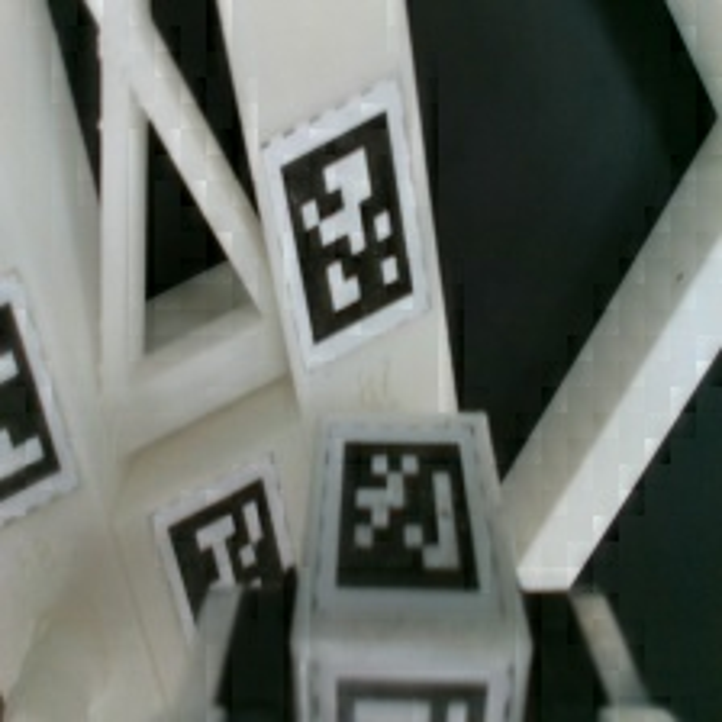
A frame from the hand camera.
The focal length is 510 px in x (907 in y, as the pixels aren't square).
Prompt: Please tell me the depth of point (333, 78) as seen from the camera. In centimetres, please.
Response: 9.4 centimetres

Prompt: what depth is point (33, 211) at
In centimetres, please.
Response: 9.7 centimetres

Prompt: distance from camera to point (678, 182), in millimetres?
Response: 207 millimetres

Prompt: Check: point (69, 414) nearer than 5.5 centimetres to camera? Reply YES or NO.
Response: NO

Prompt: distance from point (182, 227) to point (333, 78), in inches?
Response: 4.6 inches

